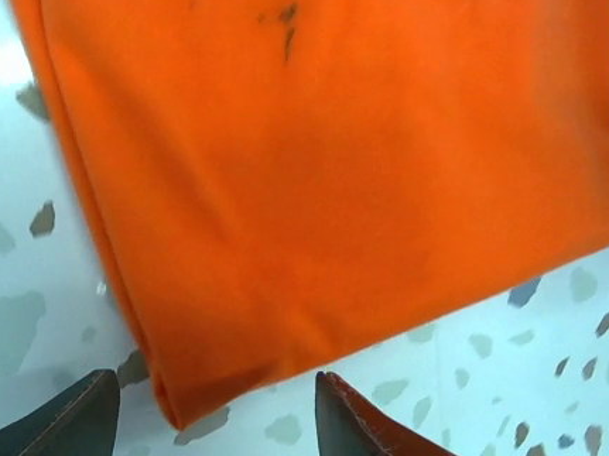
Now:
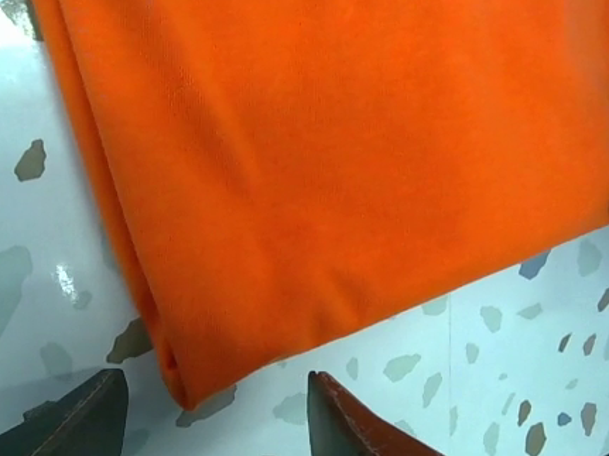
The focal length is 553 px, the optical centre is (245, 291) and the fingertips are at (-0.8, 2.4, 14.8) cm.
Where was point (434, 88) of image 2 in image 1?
[398, 145]
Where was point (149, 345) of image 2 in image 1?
[146, 372]
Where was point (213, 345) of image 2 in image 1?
[199, 373]
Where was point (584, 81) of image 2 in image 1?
[555, 123]
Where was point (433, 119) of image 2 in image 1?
[398, 172]
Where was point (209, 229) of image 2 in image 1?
[193, 275]
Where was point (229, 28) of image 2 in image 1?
[208, 103]
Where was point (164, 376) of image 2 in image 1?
[158, 399]
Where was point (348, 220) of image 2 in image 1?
[320, 264]
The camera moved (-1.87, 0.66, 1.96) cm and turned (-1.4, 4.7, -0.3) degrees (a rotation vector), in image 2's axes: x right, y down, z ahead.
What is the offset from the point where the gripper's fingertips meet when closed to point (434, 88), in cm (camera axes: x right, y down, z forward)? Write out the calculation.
Same point in image 1: (398, 145)
Lens distortion: small
Without the rotation = (398, 145) rotated by (1.4, -4.7, 0.3) degrees = (352, 134)
Shift in x = 352 - 434 = -82 px
Pixels from centre = 352 - 245 = 107 px
Depth = (focal length · move right - pixels from centre · move ahead) / shift = (553 · (-1.87) - 107 · 1.96) / (-82) = (-1034.11 - 209.72) / (-82) = -1243.83 / (-82) = 15.2 cm
Right of the camera = (x - centre x) · depth / focal length = (434 - 245) · 15.2 / 553 = 5.2 cm
Down from the camera = (y - centre y) · depth / focal length = (88 - 291) · 15.2 / 553 = -5.6 cm
From the fingertips = (right, down, depth) - fingertips = (5.2, -5.6, 15.2) - (-0.8, 2.4, 14.8) = (6.0, -8.0, 0.4) cm
If I closed now, would that point be between the fingertips? no
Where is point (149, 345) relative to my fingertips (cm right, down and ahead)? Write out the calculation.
Same point in image 1: (146, 372)
Lens distortion: small
Without the rotation = (146, 372) rotated by (1.4, -4.7, 0.3) degrees = (98, 359)
Shift in x = 98 - 149 = -51 px
Pixels from centre = 98 - 245 = -147 px
Depth = (focal length · move right - pixels from centre · move ahead) / shift = (553 · (-1.87) - (-147) · 1.96) / (-51) = (-1034.11 - (-288.12)) / (-51) = -745.99 / (-51) = 14.6 cm
Right of the camera = (x - centre x) · depth / focal length = (149 - 245) · 14.6 / 553 = -2.5 cm
Down from the camera = (y - centre y) · depth / focal length = (345 - 291) · 14.6 / 553 = 1.4 cm
From the fingertips = (right, down, depth) - fingertips = (-2.5, 1.4, 14.6) - (-0.8, 2.4, 14.8) = (-1.7, -1.0, -0.2) cm
If I closed now, would that point be between the fingertips? maybe
